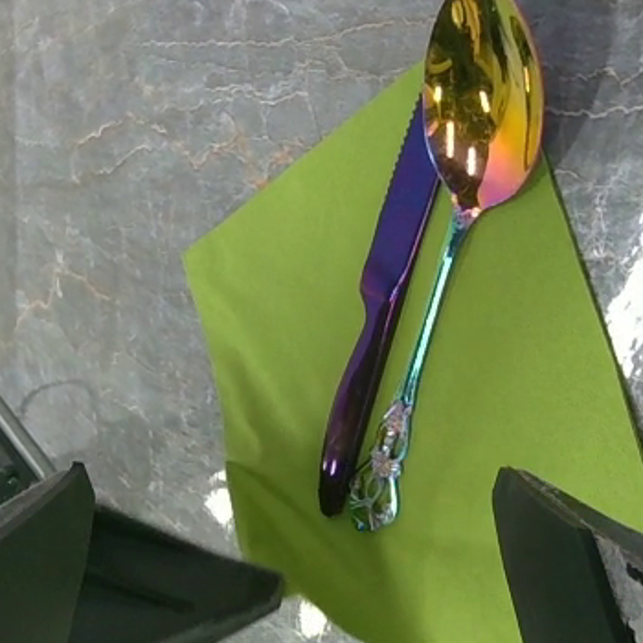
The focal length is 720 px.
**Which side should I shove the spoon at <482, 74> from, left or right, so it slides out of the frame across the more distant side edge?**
right

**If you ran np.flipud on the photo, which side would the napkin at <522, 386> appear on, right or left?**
right

